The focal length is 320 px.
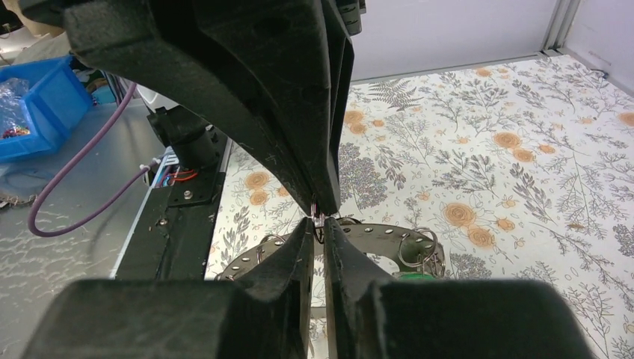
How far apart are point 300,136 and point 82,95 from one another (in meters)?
0.864

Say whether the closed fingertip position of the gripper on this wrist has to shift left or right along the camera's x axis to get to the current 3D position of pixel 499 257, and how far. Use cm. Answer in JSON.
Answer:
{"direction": "right", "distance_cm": 21.0}

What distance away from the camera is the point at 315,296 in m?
0.369

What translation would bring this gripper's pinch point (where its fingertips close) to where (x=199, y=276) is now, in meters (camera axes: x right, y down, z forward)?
(-0.151, 0.099, 0.258)

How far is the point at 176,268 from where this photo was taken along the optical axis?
420 mm

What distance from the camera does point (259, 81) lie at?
8.9 cm

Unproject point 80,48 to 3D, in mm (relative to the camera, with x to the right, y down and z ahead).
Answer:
(-51, -29, 68)

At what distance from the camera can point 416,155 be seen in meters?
0.516

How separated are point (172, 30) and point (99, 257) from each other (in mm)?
487

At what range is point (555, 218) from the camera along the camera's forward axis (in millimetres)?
401

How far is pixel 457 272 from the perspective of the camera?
0.368 metres

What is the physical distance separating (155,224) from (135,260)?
0.060 m

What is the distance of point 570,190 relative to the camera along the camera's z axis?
0.428m

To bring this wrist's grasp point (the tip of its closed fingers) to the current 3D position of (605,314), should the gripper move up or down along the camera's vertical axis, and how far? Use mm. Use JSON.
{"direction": "down", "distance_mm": 112}

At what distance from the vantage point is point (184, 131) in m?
0.472

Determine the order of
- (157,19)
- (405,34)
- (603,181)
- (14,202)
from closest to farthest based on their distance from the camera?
(157,19) → (603,181) → (14,202) → (405,34)

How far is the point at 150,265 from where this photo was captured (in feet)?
1.396

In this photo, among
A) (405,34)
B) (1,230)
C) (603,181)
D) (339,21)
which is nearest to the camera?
(339,21)

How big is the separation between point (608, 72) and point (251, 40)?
829 millimetres

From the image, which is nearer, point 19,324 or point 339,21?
point 339,21

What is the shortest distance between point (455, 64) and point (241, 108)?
82.5 centimetres

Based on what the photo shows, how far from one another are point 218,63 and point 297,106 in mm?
26

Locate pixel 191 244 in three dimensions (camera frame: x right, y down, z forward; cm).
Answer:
(-17.7, 8.4, 44.5)

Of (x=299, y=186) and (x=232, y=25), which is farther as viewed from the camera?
(x=299, y=186)

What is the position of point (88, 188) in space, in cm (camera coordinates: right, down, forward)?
(-40.7, 0.9, 56.3)

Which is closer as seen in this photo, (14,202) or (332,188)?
(332,188)

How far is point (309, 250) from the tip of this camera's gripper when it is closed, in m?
0.040
